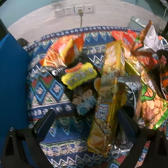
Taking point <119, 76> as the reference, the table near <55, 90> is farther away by 3.8cm.
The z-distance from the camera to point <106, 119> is 9.3cm.
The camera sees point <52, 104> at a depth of 14.0cm.
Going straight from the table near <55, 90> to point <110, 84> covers 10.4cm.
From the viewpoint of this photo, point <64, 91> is 15.0cm away.
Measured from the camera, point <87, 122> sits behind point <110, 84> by 2.5cm.
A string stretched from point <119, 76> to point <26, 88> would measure 20.3cm.
